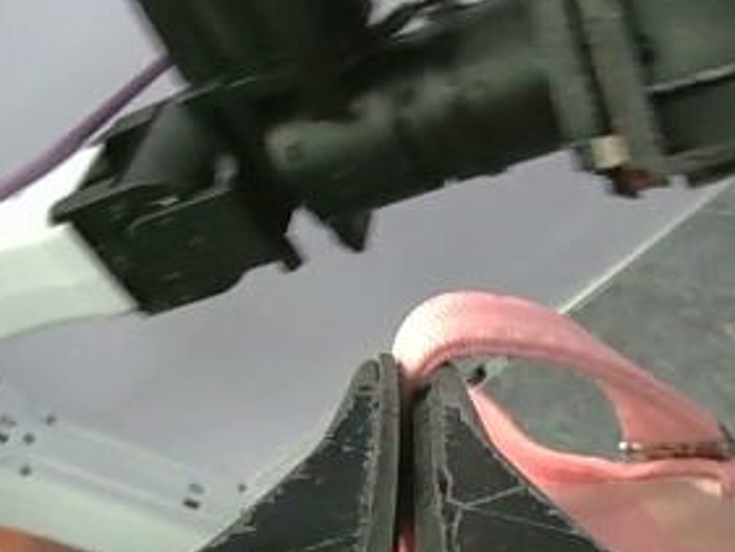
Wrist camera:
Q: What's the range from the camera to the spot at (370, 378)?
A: approx. 13 centimeters
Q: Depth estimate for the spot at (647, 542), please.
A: approx. 16 centimeters
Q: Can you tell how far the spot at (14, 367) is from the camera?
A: approx. 87 centimeters
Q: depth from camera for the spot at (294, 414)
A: approx. 92 centimeters
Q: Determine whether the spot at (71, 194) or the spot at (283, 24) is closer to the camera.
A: the spot at (283, 24)
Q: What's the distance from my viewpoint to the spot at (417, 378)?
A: approx. 13 centimeters
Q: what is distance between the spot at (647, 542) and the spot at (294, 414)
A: approx. 76 centimeters
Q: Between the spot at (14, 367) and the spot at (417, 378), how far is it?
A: approx. 79 centimeters
